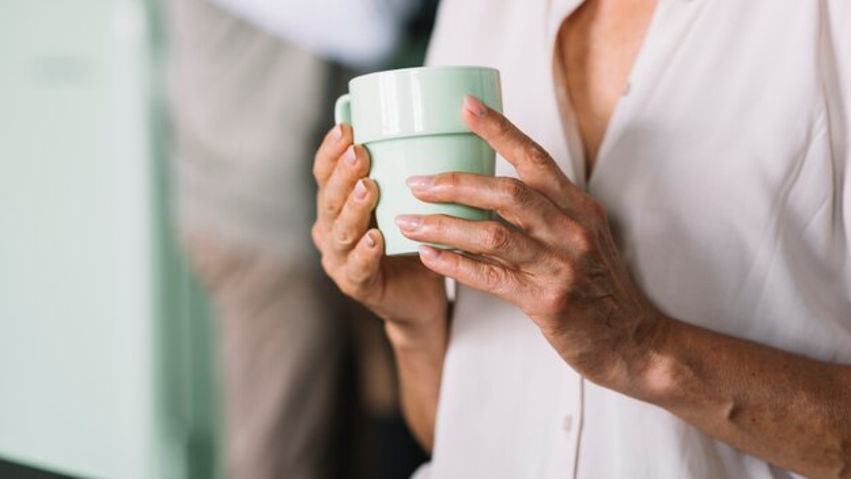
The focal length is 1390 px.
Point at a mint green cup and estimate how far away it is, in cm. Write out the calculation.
Pixel: (418, 136)
Opposite edges: (396, 253), (431, 67)
Apparent size = √((431 − 396)² + (253 − 67)²) = 189 px
Actual size ≈ 9.8 cm
Depth = focal length × actual size / apparent size = 1390 × 9.8 / 189 = 72.1 cm
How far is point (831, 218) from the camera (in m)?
0.81
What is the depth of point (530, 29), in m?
0.90
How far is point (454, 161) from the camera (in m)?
0.72
